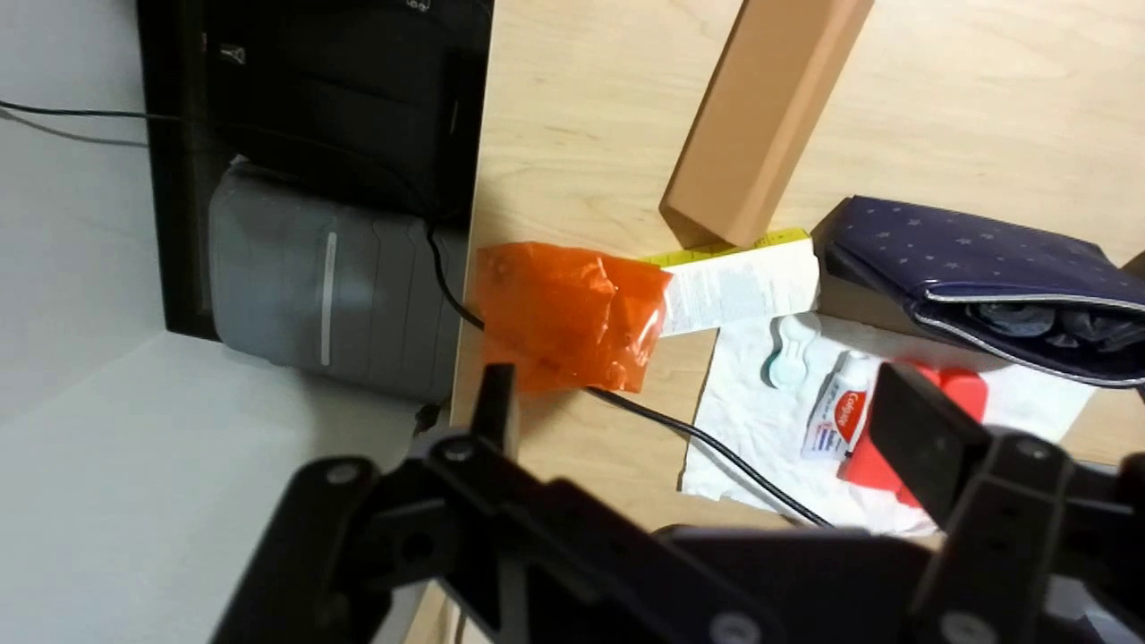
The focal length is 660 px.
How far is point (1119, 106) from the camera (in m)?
0.411
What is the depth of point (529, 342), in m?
0.475
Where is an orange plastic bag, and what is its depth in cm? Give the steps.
Location: (570, 300)
Endpoints: (567, 387), (575, 249)
Apparent size = sqrt((575 - 567)^2 + (387 - 249)^2) = 138 px
Physical size: about 9.7 cm
Depth = focal length * physical size / apparent size = 660 * 9.7 / 138 = 46.4 cm
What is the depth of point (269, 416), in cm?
119.1
